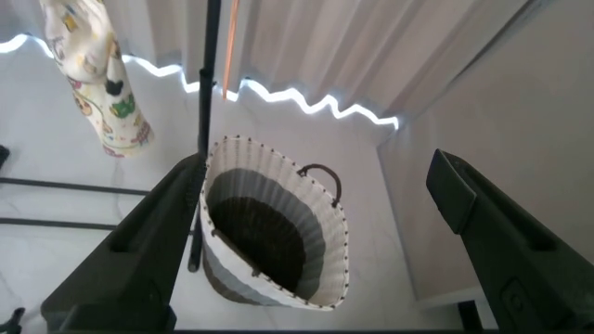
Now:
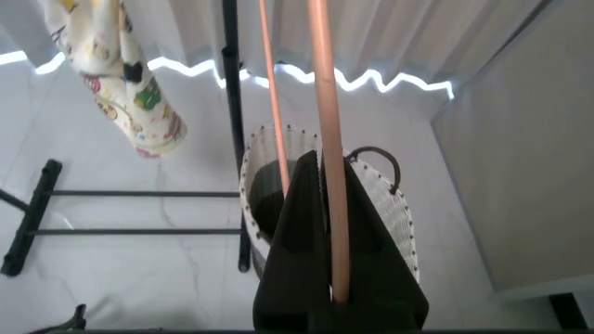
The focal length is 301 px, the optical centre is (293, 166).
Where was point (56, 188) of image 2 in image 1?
[1, 176]
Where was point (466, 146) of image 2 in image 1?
[403, 172]
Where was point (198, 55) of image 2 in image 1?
[167, 57]
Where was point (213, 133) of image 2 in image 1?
[175, 136]
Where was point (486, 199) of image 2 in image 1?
[415, 220]
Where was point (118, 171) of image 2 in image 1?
[73, 163]
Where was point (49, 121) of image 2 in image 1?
[1, 105]
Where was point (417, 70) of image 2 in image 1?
[370, 104]
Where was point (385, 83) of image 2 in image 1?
[340, 110]
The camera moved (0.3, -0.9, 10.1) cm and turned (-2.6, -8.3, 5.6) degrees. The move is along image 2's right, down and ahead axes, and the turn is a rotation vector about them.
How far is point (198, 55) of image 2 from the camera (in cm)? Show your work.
Match in image 1: (167, 57)
Lens distortion: small
Without the rotation = (167, 57) rotated by (2.6, 8.3, -5.6) degrees = (204, 58)
Shift in x = 204 - 198 = 6 px, too small to triangulate
Depth by eye ≈ 133.7 cm
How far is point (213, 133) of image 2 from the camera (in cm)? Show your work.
Match in image 1: (175, 136)
Lens distortion: small
Without the rotation = (175, 136) rotated by (2.6, 8.3, -5.6) degrees = (220, 133)
Shift in x = 220 - 213 = 7 px, too small to triangulate
Depth by eye ≈ 126.1 cm
